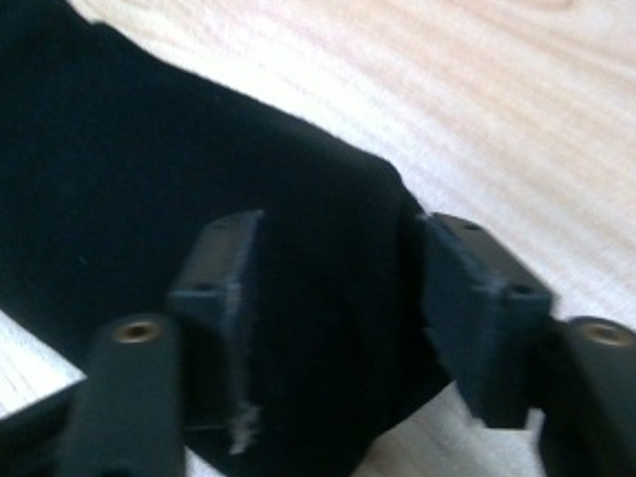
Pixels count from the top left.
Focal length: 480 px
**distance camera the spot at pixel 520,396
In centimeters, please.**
7.6 cm

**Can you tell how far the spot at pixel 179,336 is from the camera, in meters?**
0.068 m

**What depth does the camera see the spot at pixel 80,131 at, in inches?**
5.2 in

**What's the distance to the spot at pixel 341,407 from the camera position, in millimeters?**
96 mm

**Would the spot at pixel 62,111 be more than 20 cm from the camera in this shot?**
no

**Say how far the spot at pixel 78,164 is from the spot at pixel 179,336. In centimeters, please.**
8.1 cm

